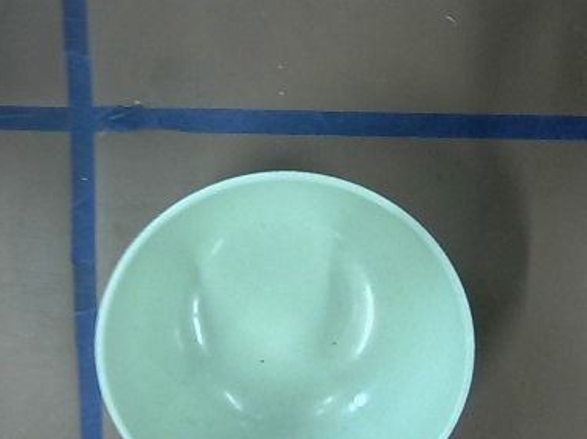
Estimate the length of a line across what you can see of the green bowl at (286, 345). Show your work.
Physical size ≈ 13.5 cm
Edges: (96, 363), (472, 332)
Size in pixels = √((472 - 96)² + (363 - 332)²) = 377 px
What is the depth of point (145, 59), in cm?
28.9
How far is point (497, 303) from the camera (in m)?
0.309
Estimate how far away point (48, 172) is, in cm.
29.9
